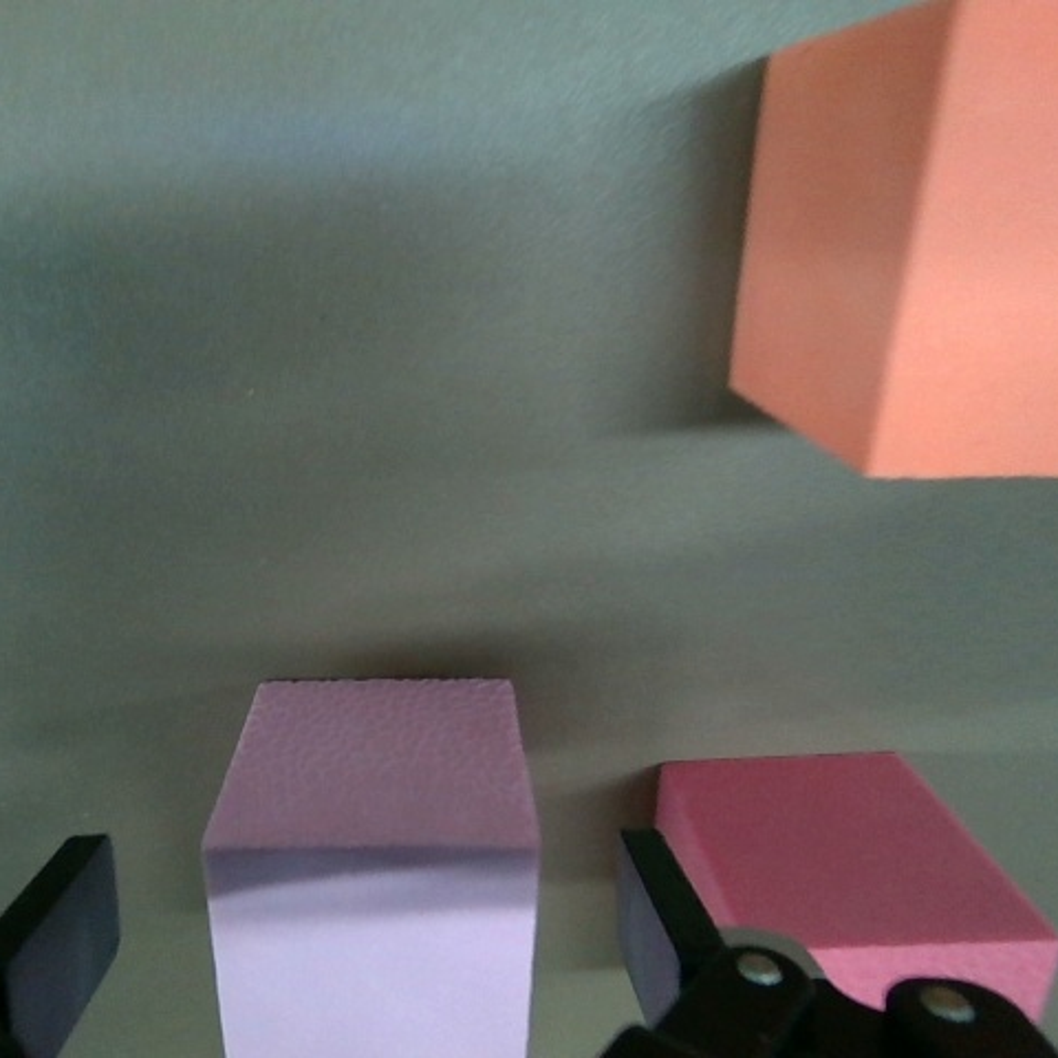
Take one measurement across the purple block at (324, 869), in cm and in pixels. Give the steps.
Actual span ≈ 5.6 cm
Opposite edges: (206, 869), (538, 869)
Apparent span = 538 − 206 = 332 px
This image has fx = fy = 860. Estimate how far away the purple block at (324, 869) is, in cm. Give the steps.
Depth = focal length × actual span ÷ apparent span = 860 × 5.6 ÷ 332 = 14.5 cm
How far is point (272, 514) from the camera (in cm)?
18.7
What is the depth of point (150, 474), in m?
0.18
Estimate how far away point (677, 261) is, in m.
0.17
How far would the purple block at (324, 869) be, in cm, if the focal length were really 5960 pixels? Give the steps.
Depth = focal length × actual span ÷ apparent span = 5960 × 5.6 ÷ 332 = 100.5 cm
